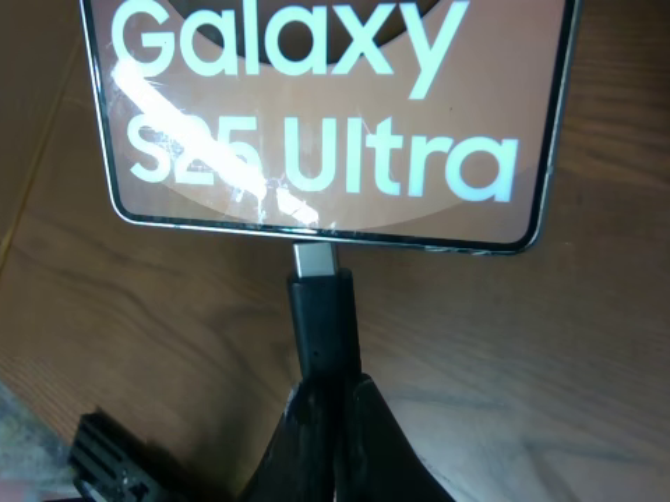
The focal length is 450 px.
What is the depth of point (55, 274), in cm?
67.7
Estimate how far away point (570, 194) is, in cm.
34.1
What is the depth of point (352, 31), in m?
0.073
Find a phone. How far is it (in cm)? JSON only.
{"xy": [314, 119], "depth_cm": 7.9}
